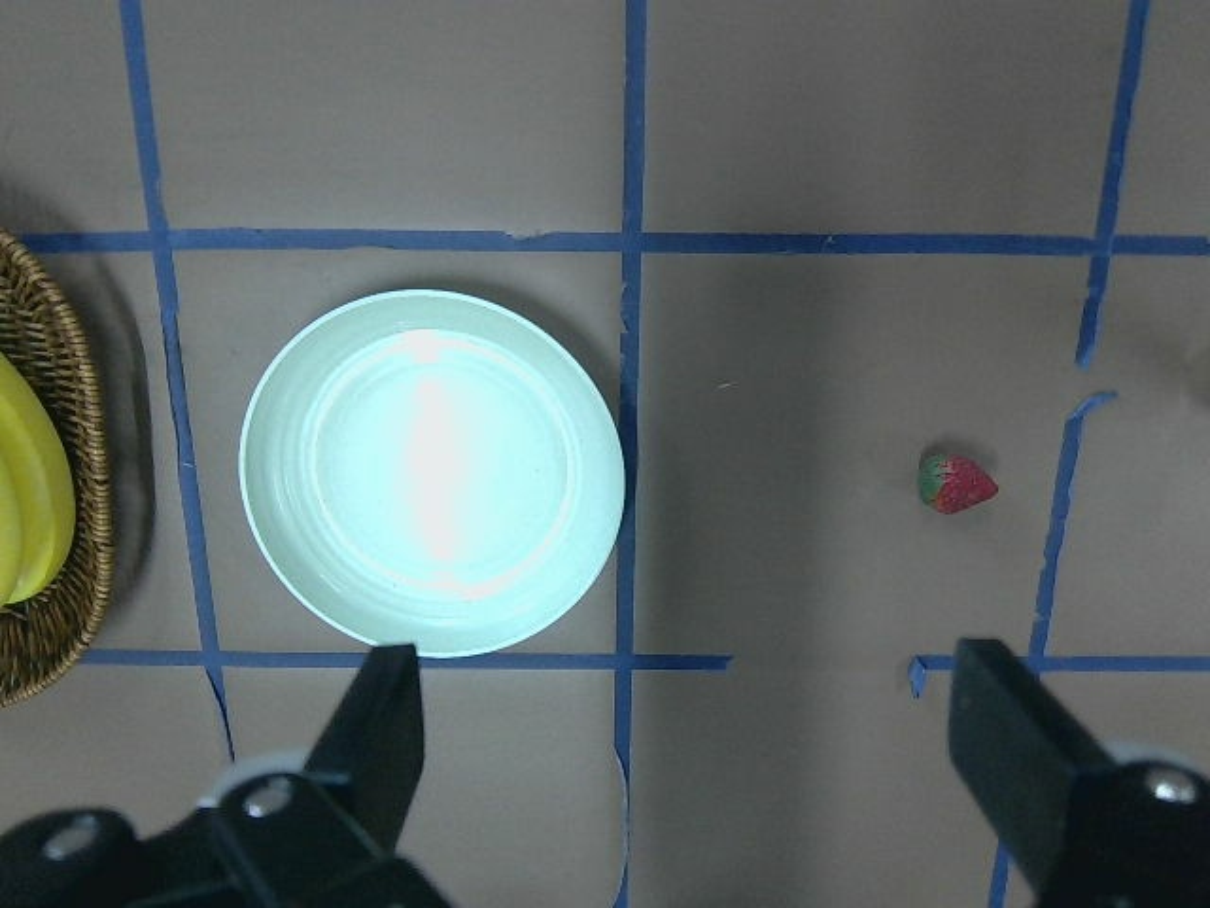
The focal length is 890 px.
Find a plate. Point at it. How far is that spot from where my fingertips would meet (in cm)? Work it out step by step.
Where the fingertips would meet: at (683, 665), depth ≈ 15.9 cm
Plate: at (435, 481), depth ≈ 47.2 cm
Ahead = object depth − fingertip depth = 47.2 − 15.9 = 31.3 cm
Right of the fingertips ≈ -11.0 cm
Down from the fingertips ≈ -2.2 cm
Straight-line distance = √(ahead² + right² + down²) = √(31.3² + (-11.0)² + (-2.2)²) = 33.2 cm
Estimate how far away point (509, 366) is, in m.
0.449
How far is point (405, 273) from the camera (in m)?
0.448
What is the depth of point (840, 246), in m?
0.445
